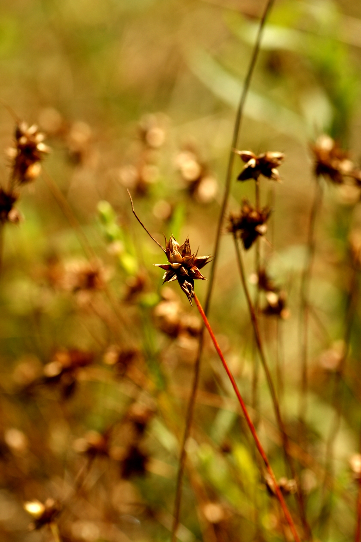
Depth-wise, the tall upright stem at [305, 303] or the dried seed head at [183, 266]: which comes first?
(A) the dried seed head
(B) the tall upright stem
(A)
